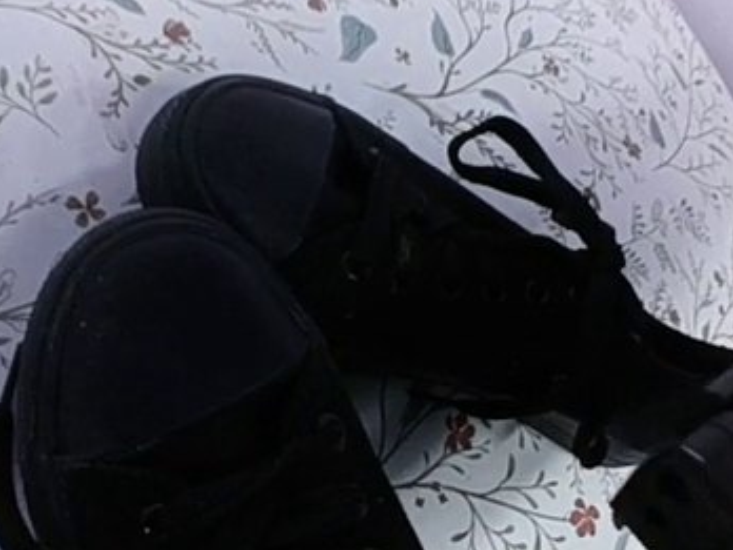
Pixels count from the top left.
Is the distance from the camera to the spot at 215,57 smaller than the distance from the camera to the spot at 401,49? Yes.
Is the spot at 192,325 nearer to the point the photo was taken from than the spot at 542,350? Yes.
What depth would a depth sensor at the camera report for the spot at 517,435 in centimeters? 27.7cm.
The spot at 53,13 is less than 16cm from camera, true? No.
I want to know how far the spot at 510,454 is from the camera. [centimeters] 27.1cm.
